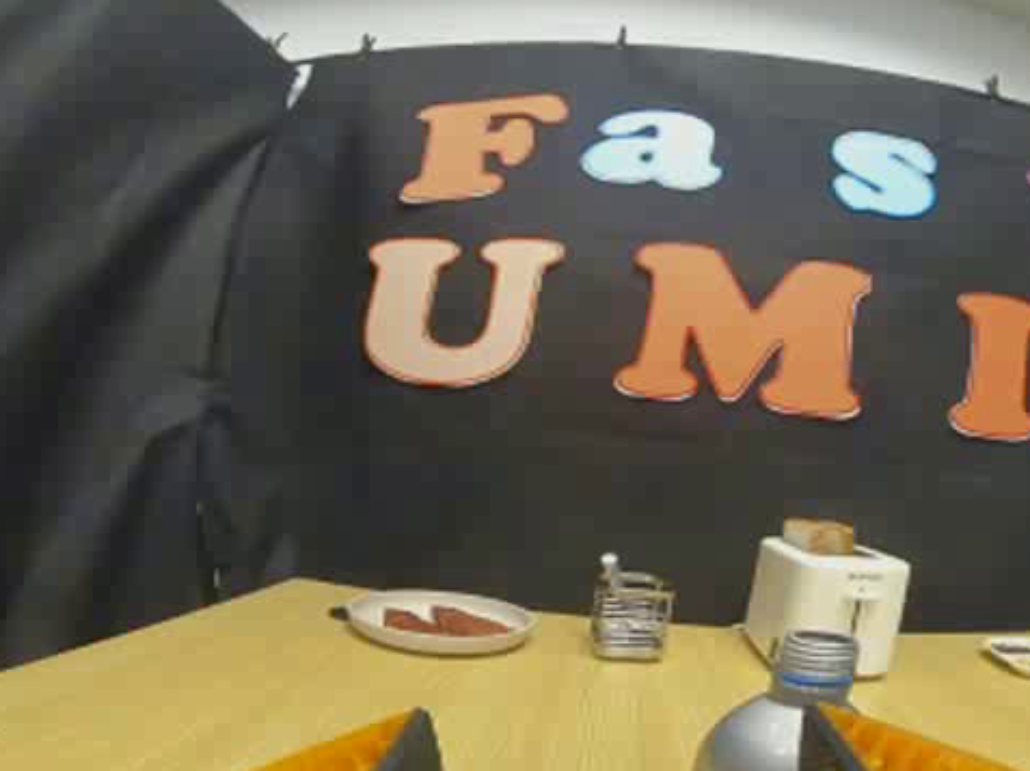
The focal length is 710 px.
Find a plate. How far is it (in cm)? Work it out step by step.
Location: (417, 601)
Opposite edges: (345, 612), (530, 633)
Size in the image = √((530 - 345)² + (633 - 612)²) = 186 px
Actual size ≈ 19.8 cm
Depth = focal length × actual size / size in the image = 710 × 19.8 / 186 = 75.6 cm
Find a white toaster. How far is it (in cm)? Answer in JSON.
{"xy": [810, 590], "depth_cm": 61.0}
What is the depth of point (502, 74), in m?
0.87
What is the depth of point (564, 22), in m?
1.02
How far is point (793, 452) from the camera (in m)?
0.83
